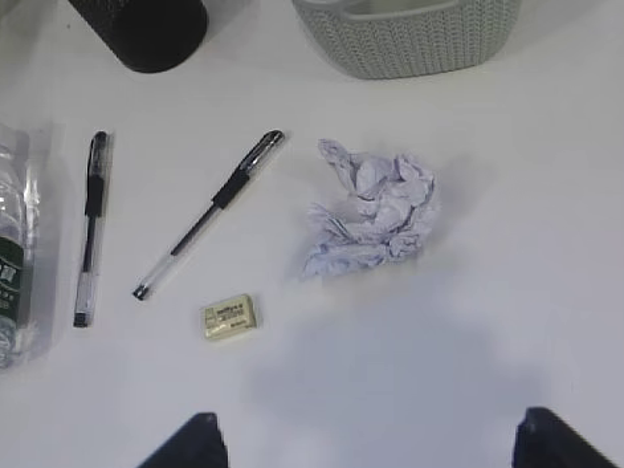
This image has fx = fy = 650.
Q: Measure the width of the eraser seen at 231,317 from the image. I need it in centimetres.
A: Approximately 2.3 centimetres.
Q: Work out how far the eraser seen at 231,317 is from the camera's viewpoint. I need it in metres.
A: I'd estimate 0.412 metres.
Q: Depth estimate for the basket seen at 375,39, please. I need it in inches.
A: Roughly 15.7 inches.
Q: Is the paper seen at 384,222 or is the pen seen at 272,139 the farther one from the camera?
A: The pen, by depth.
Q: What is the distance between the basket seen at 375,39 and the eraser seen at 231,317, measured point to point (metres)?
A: It's about 0.194 metres.
